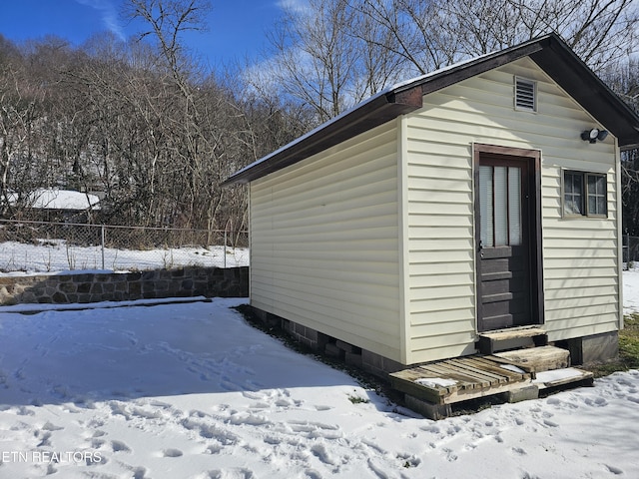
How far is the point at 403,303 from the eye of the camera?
3934 millimetres

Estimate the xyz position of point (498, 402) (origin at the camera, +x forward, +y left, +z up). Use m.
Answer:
(3.73, -1.58, -1.44)

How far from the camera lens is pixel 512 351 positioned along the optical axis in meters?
4.42

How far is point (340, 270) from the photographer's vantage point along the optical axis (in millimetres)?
5012

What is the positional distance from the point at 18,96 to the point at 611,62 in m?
18.3

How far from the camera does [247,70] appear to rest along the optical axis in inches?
703

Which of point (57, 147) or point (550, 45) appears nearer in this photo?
point (550, 45)

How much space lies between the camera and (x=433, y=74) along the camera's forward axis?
12.9 ft

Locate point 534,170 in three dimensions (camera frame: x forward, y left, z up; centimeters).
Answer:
(475, -242, 78)

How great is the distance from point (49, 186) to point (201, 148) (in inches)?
195

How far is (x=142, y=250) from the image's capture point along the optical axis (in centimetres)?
1041

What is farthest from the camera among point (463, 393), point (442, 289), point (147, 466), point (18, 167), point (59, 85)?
point (59, 85)

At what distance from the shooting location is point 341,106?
1656 cm

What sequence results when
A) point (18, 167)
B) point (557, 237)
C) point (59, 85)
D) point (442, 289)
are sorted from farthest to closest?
point (59, 85), point (18, 167), point (557, 237), point (442, 289)

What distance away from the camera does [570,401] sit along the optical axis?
3.79 metres

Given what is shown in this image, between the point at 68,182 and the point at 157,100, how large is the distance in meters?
4.09

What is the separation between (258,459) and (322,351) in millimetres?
2869

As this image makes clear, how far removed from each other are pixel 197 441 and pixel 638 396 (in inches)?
155

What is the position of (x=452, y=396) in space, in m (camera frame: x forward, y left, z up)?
(3.37, -1.06, -1.26)

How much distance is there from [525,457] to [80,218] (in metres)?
13.9

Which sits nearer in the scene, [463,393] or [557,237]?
[463,393]

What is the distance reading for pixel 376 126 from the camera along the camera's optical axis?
169 inches

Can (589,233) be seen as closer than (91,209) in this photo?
Yes
